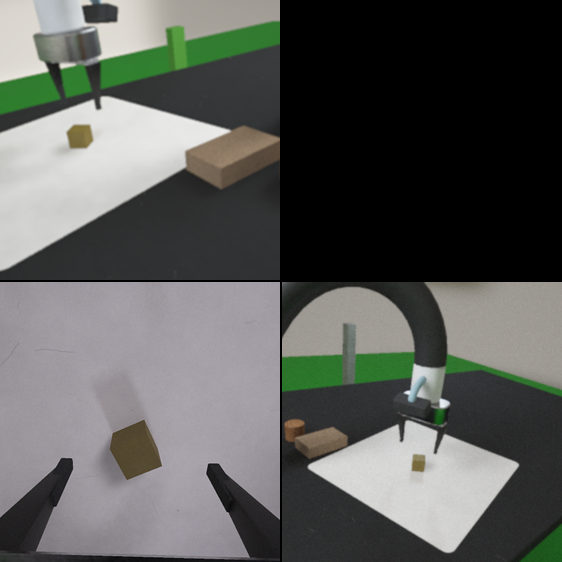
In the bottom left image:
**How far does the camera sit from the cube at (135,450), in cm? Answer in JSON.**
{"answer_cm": 15.5}

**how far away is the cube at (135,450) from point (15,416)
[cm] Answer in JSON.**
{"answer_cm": 10.0}

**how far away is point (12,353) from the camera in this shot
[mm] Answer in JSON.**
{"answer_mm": 155}

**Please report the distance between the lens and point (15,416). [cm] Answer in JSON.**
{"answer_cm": 17.1}

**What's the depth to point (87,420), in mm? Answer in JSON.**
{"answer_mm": 176}

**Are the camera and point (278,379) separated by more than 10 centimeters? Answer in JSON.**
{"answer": true}

